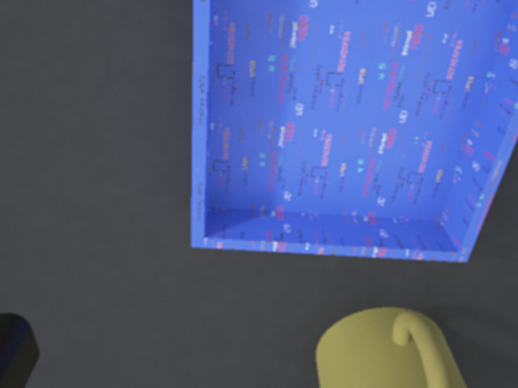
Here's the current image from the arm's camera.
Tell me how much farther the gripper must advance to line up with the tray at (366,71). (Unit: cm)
About 14.1 centimeters, forward only.
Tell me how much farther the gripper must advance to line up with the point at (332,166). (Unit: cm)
About 14.2 centimeters, forward only.
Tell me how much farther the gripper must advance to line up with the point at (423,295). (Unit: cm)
About 14.7 centimeters, forward only.
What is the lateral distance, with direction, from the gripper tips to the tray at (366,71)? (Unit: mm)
46 millimeters right or so.
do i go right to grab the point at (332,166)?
Yep.
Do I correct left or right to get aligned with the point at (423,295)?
From what I can see, right.
